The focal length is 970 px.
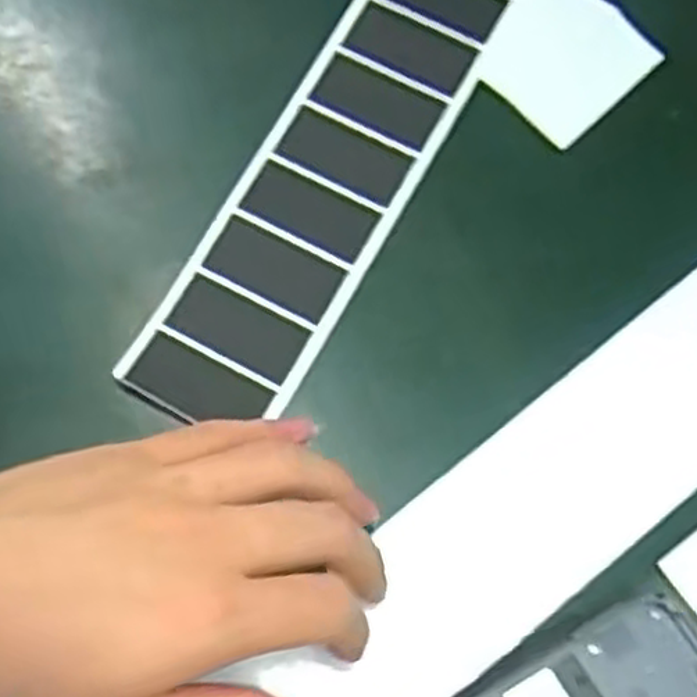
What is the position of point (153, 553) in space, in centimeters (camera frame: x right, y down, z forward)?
(-5.2, 5.4, 24.6)

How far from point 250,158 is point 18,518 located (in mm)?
182

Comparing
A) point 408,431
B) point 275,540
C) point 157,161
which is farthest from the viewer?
point 157,161

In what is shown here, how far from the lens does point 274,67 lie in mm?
392

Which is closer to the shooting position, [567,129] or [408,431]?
[408,431]

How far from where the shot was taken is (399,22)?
1.335 ft

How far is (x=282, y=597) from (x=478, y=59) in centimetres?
23.6

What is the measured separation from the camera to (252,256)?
0.37 m

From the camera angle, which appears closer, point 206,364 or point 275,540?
point 275,540

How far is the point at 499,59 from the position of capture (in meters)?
0.40

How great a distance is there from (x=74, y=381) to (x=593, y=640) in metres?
0.20

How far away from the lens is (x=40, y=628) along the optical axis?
230 millimetres

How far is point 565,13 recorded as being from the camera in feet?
1.35

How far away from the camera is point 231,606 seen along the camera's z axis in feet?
0.80

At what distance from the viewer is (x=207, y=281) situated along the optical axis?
0.36m

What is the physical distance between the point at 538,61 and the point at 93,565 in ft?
0.88

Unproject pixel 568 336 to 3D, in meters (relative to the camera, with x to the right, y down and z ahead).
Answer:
(0.078, -0.002, 0.359)

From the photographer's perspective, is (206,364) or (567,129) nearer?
(206,364)

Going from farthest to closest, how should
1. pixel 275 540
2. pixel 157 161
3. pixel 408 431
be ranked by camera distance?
pixel 157 161 > pixel 408 431 > pixel 275 540

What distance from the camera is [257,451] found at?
0.28 m

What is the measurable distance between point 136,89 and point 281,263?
0.305 feet

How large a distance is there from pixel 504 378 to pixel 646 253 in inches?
2.88

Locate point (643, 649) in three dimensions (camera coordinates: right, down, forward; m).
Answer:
(0.089, 0.092, 0.292)
